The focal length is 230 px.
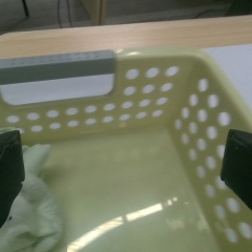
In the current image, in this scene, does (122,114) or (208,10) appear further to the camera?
(208,10)

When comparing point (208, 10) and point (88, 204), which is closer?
point (88, 204)

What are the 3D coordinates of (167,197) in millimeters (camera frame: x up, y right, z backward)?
(-57, 32, -186)

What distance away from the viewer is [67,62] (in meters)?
0.143

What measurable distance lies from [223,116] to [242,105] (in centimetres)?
1.4

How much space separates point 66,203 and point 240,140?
0.130 m

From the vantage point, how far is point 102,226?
165mm

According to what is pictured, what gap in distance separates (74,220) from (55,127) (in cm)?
7.4

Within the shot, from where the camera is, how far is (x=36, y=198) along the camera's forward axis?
0.442ft

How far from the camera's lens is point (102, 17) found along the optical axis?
4.698 ft

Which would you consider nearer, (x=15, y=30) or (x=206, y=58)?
(x=206, y=58)

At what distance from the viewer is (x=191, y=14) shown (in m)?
1.699

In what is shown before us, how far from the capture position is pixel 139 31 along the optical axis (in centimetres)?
35.4

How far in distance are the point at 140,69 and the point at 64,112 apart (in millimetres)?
66

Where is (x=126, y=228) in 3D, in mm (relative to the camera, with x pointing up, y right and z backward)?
(-75, 0, -167)

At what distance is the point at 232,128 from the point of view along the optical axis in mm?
146

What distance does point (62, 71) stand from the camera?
146 millimetres
